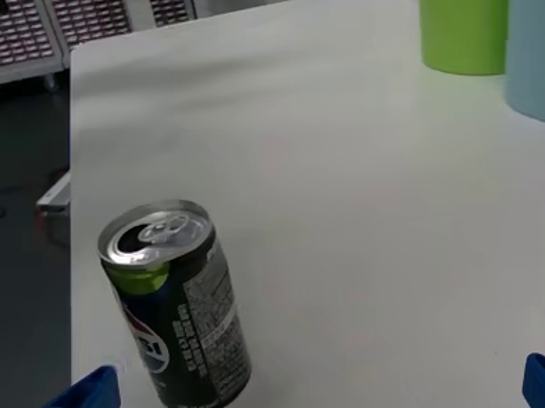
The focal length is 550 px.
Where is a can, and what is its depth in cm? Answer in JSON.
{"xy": [171, 278], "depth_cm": 23.3}
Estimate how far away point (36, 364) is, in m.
1.479
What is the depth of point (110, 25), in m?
3.447
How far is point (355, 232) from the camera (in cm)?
40.6
